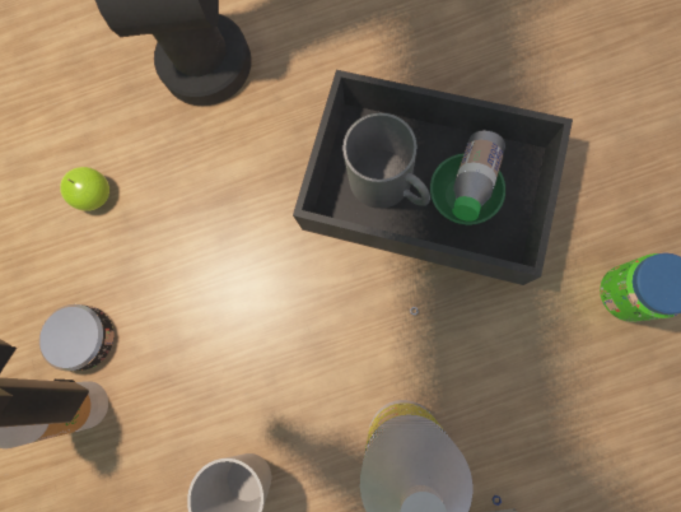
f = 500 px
the cup at (229, 496) depth (cm): 61
depth at the bottle at (477, 173) (cm): 58
range the can at (75, 338) to the cup at (229, 496) (cm): 28
the mug at (382, 158) distance to camera (cm): 68
